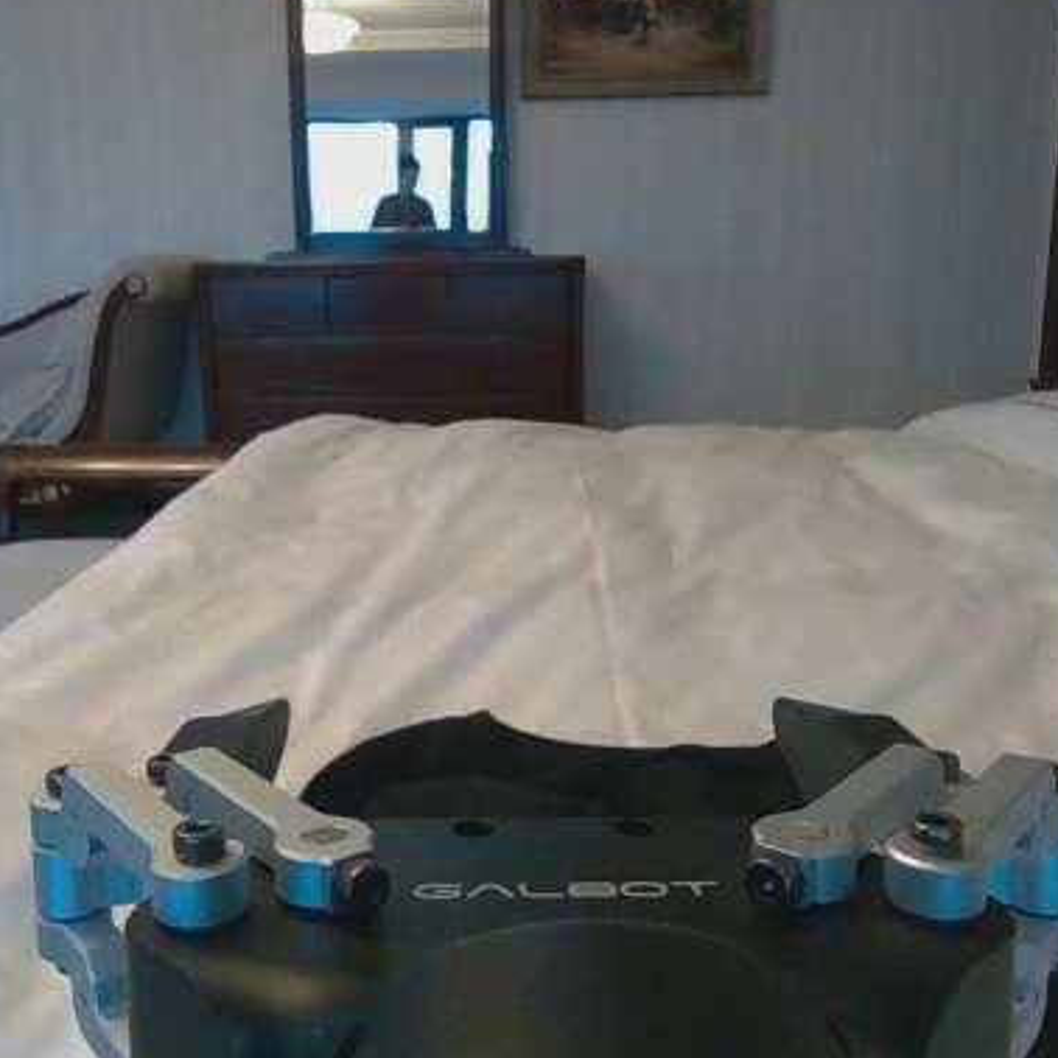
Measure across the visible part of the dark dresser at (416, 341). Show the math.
Physical span ≈ 112.5 cm
Edges: (202, 353), (579, 332)
Apparent span = √((579 − 202)² + (353 − 332)²) = 378 px
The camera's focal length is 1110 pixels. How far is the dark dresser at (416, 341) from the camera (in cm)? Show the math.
Distance from the camera = focal length × physical span / apparent span = 1110 × 112.5 / 378 = 330.4 cm
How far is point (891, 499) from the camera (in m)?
1.30
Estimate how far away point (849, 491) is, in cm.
129.9
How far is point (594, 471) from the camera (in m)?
1.39
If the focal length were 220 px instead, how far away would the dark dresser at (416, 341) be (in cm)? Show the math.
Distance from the camera = focal length × physical span / apparent span = 220 × 112.5 / 378 = 65.5 cm
